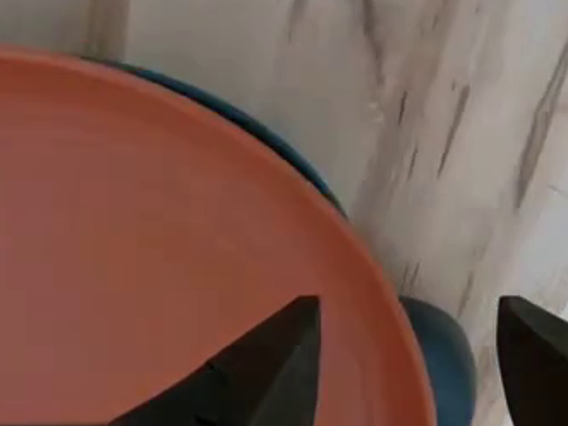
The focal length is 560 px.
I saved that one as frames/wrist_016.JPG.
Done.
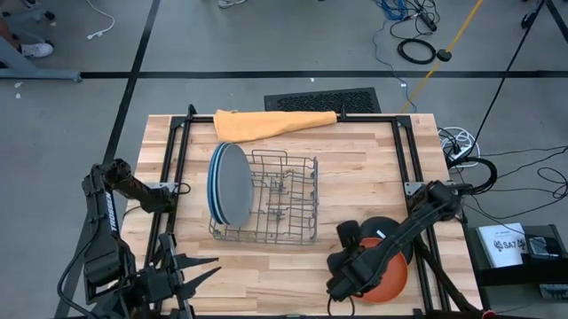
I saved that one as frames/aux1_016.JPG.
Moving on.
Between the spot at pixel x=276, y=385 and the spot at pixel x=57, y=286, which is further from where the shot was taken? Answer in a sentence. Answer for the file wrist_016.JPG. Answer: It would be the spot at pixel x=57, y=286.
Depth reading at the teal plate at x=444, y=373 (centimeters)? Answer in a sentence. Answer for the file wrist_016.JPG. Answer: It's about 19.9 cm away.
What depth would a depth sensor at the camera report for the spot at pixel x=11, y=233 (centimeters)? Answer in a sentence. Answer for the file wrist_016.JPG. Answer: It's 17.2 cm away.
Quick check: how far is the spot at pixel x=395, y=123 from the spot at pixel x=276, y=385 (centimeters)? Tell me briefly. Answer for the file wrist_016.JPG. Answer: approx 14.0 cm
